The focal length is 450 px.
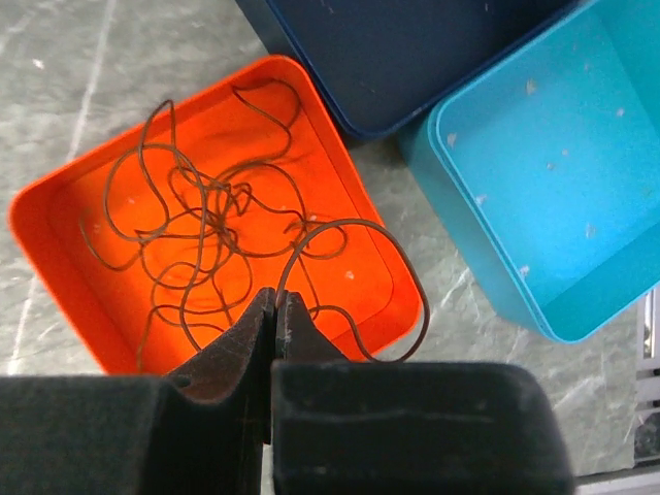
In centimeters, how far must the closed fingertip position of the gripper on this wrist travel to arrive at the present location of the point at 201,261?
16.8

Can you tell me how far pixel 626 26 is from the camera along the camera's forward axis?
32.6 cm

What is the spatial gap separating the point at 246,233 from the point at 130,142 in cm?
9.4

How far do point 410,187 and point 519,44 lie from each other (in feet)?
0.36

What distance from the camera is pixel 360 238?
1.058 ft

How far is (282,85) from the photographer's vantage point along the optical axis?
297 mm

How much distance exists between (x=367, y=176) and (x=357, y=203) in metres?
0.03

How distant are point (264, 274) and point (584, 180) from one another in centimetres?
25.5

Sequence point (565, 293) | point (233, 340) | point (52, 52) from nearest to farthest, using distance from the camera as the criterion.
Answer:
point (233, 340)
point (52, 52)
point (565, 293)

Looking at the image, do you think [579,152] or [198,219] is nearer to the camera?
[198,219]

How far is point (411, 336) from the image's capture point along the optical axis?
0.34 m

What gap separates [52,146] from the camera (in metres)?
0.28

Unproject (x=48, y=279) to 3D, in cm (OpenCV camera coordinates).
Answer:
(-15.5, 1.8, 23.4)

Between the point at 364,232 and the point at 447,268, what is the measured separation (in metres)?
0.07

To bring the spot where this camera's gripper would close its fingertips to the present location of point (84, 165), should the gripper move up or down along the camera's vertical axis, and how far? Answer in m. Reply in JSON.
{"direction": "up", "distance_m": 0.065}

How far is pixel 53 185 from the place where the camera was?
9.72 inches

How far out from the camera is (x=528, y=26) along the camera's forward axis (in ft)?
1.06

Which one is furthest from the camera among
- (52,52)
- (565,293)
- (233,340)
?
(565,293)

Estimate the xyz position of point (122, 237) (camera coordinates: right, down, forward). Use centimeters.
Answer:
(-13.8, -0.7, 28.8)

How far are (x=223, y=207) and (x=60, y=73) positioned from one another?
133 millimetres

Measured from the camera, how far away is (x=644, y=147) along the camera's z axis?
0.36m

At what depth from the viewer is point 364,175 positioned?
1.054 feet

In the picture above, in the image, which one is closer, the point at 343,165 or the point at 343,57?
the point at 343,165

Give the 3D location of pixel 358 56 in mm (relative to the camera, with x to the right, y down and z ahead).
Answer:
(19, -132, 309)

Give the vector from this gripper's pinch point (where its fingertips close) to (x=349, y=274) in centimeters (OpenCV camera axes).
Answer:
(2.9, 0.2, 17.5)

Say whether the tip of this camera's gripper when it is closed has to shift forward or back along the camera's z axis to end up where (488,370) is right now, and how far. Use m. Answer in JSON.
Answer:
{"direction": "back", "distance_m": 0.114}

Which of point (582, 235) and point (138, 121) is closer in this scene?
point (138, 121)
